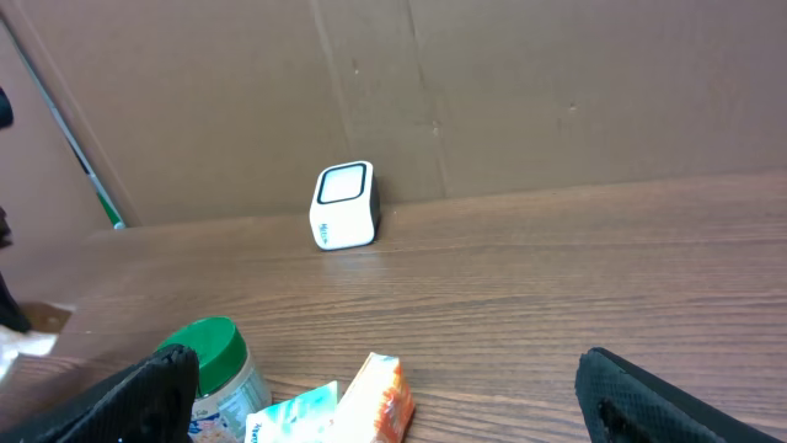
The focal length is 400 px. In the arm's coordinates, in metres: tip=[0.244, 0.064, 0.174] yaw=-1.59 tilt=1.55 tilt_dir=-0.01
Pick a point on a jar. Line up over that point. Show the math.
Jar: pixel (234, 393)
Going straight down, the gripper lands: below the image
Error right in the image: about -0.146 m
Error up in the image: about 0.129 m
Image right, in the arm's axes = (cos(yaw), sin(yaw)) = (cos(-1.59), sin(-1.59)) = (-0.019, -1.000)
Image up, in the arm's axes = (-sin(yaw), cos(yaw)) = (1.000, -0.019)
Move = error right * image right + error up * image up = -0.146 * (-0.019, -1.000) + 0.129 * (1.000, -0.019) = (0.132, 0.144) m
New position = tip + move = (0.244, 0.064) + (0.132, 0.144) = (0.376, 0.208) m
Length of the move = sqrt(0.132^2 + 0.144^2) = 0.195 m
Lined up to begin with (within 0.02 m)? 0.195 >= 0.02, so no
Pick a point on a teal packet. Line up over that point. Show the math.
Teal packet: pixel (293, 422)
Going straight down, the gripper lands: below the image
Error right in the image: about -0.107 m
Error up in the image: about 0.119 m
Image right, in the arm's axes = (cos(yaw), sin(yaw)) = (cos(-1.59), sin(-1.59)) = (-0.019, -1.000)
Image up, in the arm's axes = (-sin(yaw), cos(yaw)) = (1.000, -0.019)
Move = error right * image right + error up * image up = -0.107 * (-0.019, -1.000) + 0.119 * (1.000, -0.019) = (0.121, 0.105) m
New position = tip + move = (0.244, 0.064) + (0.121, 0.105) = (0.365, 0.169) m
Length of the move = sqrt(0.121^2 + 0.105^2) = 0.160 m
Lined up to begin with (within 0.02 m)? 0.160 >= 0.02, so no
